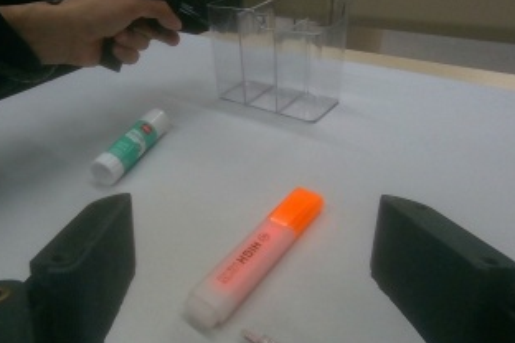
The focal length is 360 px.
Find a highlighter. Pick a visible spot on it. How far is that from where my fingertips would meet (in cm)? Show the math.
Where the fingertips would meet: pixel (249, 212), depth ≈ 11.2 cm
Highlighter: pixel (255, 259), depth ≈ 21.2 cm
Ahead = object depth - fingertip depth = 21.2 - 11.2 = 10.0 cm
Right of the fingertips ≈ 1.1 cm
Down from the fingertips ≈ 3.4 cm
Distance = √(ahead² + right² + down²) = √(10.0² + 1.1² + 3.4²) = 10.6 cm
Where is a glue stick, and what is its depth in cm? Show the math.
Pixel: (129, 145)
Edge pixels: (120, 135), (140, 157)
Span in the image = √((140 - 120)² + (157 - 135)²) = 30 px
True span ≈ 2.6 cm
Depth = focal length × true span / span in the image = 360 × 2.6 / 30 = 31.2 cm
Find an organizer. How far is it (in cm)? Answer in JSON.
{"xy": [284, 55], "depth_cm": 32.7}
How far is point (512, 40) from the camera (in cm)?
130.1
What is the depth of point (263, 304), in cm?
20.5
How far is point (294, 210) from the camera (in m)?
0.242
